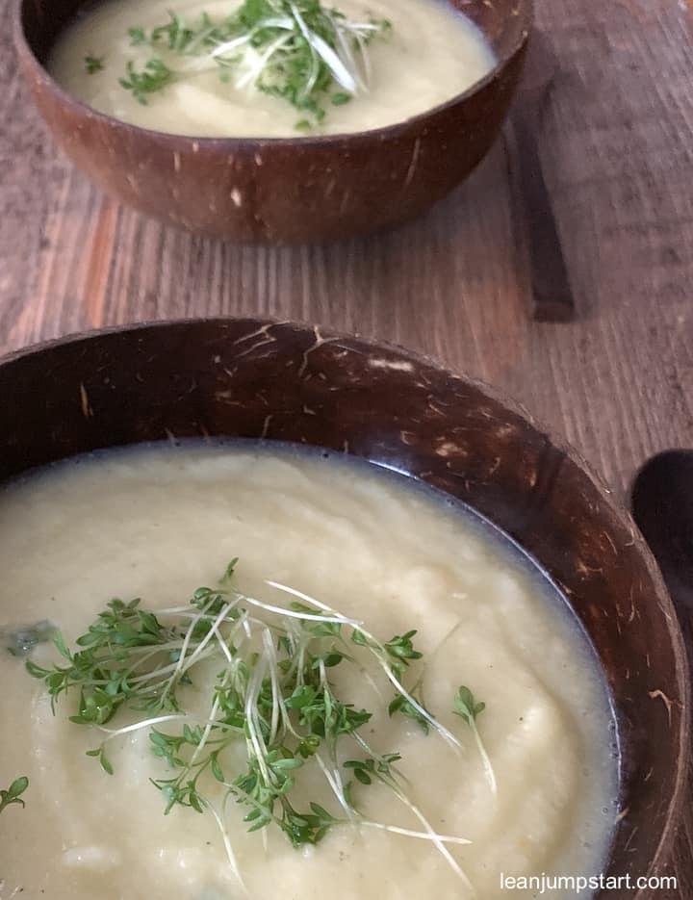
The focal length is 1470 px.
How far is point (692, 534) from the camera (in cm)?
29.3
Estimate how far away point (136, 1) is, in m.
0.394
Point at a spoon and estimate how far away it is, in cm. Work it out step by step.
Location: (537, 191)
Opposite edges: (534, 32), (546, 321)
Span in the image = √((546 - 534)² + (321 - 32)²) = 289 px
True span ≈ 7.0 cm
Distance from the camera = focal length × true span / span in the image = 1470 × 7.0 / 289 = 35.6 cm
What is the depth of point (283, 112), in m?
0.343
